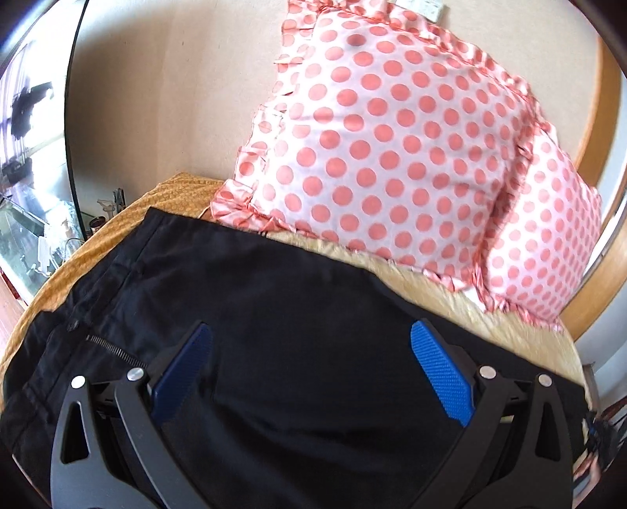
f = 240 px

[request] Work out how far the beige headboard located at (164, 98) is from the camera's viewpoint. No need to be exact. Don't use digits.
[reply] Fourteen inches
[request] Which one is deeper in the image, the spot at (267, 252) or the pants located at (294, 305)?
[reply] The spot at (267, 252)
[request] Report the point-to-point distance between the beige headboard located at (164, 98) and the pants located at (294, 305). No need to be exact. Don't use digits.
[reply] Twenty inches
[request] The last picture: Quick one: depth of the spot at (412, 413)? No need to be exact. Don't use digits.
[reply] Seven inches
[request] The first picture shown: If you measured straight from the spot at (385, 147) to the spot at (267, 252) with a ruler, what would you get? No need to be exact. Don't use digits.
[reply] Eight inches
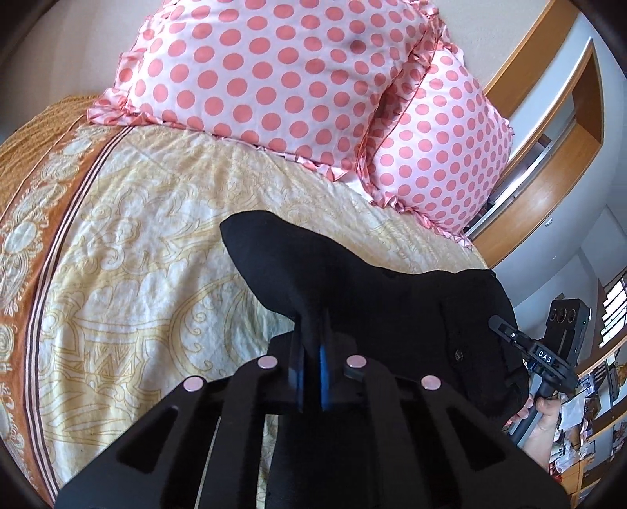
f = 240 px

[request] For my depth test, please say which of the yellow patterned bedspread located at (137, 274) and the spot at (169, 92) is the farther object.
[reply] The spot at (169, 92)
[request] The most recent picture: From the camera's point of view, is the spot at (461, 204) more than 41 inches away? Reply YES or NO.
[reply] NO
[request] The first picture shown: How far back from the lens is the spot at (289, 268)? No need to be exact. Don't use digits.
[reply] Eleven inches
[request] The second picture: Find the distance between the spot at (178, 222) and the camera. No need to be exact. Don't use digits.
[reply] Seven inches
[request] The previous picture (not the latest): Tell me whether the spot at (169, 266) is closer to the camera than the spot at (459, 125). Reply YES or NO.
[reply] YES
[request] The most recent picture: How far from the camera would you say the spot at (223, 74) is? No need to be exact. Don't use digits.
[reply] Nine inches
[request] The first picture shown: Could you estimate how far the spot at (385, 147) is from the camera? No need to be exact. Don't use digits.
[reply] Twelve inches
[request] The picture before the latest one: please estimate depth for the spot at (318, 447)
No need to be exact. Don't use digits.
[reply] Six inches
